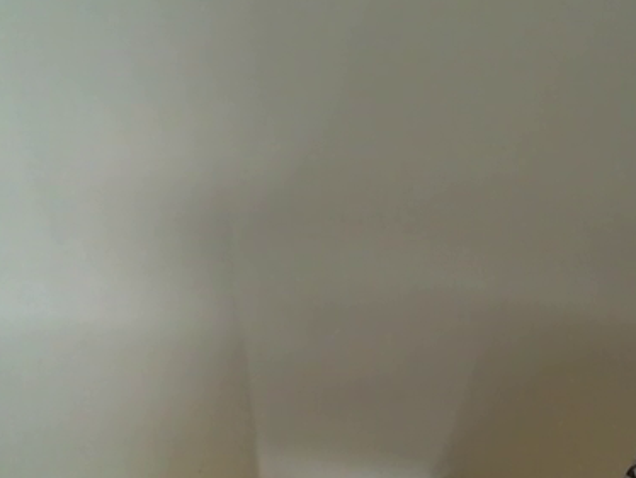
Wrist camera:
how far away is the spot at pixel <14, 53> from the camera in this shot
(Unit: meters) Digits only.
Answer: 0.086
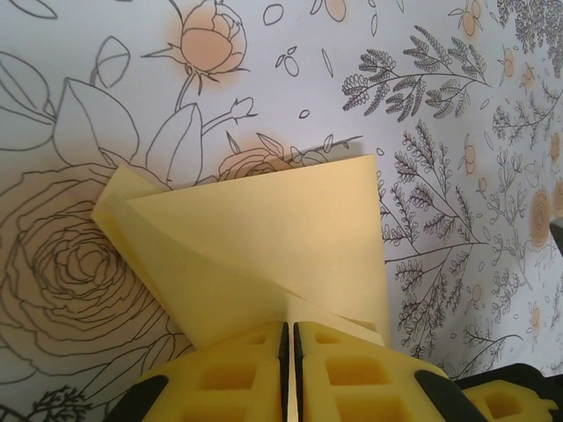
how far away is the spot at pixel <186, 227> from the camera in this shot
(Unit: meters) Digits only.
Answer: 0.078
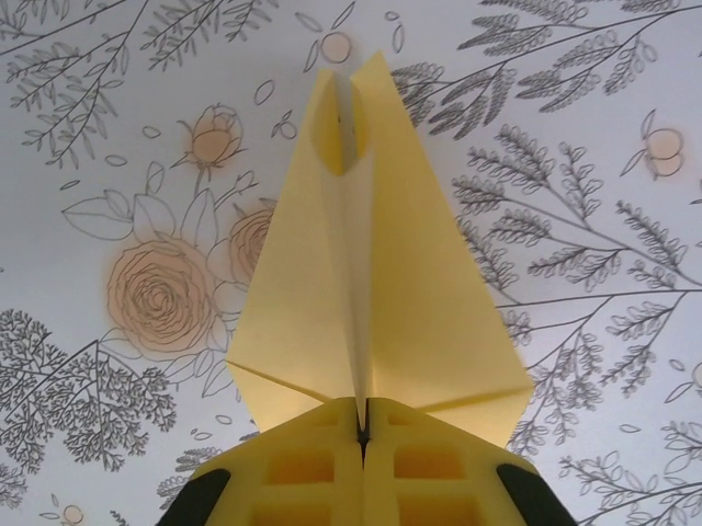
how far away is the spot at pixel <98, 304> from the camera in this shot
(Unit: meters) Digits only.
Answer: 0.146
